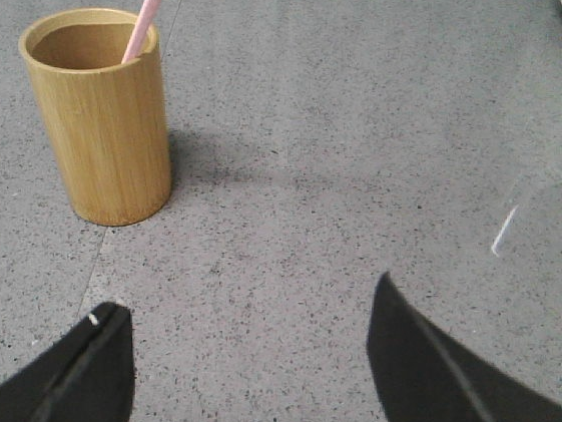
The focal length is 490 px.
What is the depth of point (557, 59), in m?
0.545
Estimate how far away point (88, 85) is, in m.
0.281
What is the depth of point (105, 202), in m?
0.351
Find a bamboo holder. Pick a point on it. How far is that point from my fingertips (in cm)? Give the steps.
Where the fingertips would meet: pixel (251, 334), depth: about 11.7 cm
Bamboo holder: pixel (99, 104), depth: about 29.2 cm
Ahead = object depth - fingertip depth = 29.2 - 11.7 = 17.5 cm
Right of the fingertips: about -8.5 cm
Down from the fingertips: about -8.7 cm
Straight-line distance = sqrt(ahead^2 + right^2 + down^2) = sqrt(17.5^2 + (-8.5)^2 + (-8.7)^2) = 21.3 cm
